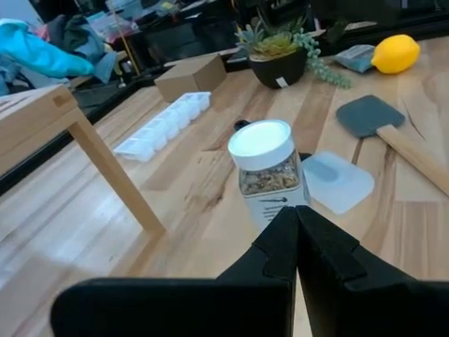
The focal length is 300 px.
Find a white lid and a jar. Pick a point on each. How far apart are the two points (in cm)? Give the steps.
White lid: pixel (261, 144), depth ~ 19.9 cm
Jar: pixel (273, 187), depth ~ 20.7 cm
Gap across the image ~ 3.0 cm
Depth gap = 20.7 - 19.9 = 0.8 cm
Total distance = sqrt(gap across the image**2 + depth gap**2) = sqrt(3.0**2 + 0.8**2) = 3.1 cm
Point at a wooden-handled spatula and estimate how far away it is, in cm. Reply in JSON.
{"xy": [369, 117], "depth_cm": 36.6}
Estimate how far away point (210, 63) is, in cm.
61.9
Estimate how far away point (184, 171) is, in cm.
40.5
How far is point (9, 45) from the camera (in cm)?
115.3
